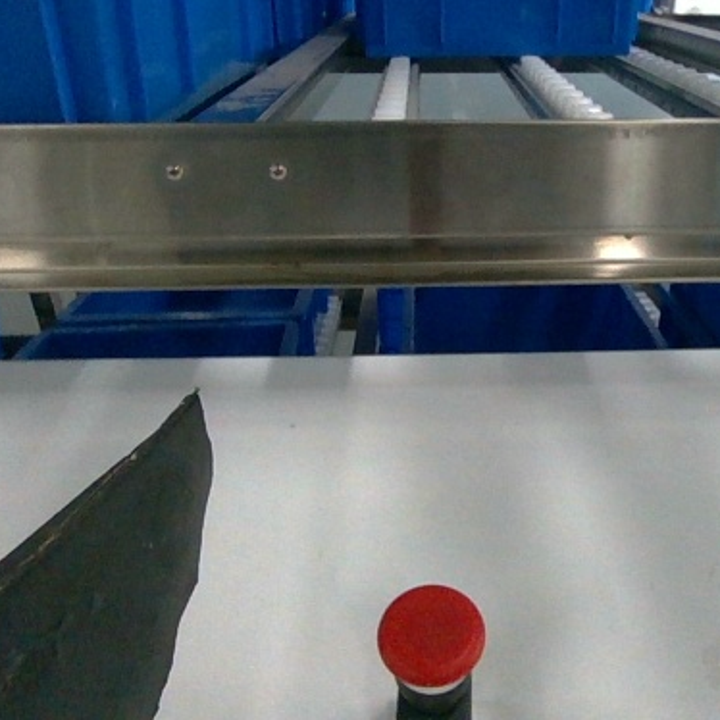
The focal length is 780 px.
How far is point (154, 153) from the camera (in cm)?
40.8
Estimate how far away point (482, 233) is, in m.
0.432
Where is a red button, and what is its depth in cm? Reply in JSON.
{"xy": [434, 636], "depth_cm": 27.0}
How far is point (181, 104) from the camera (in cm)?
52.8
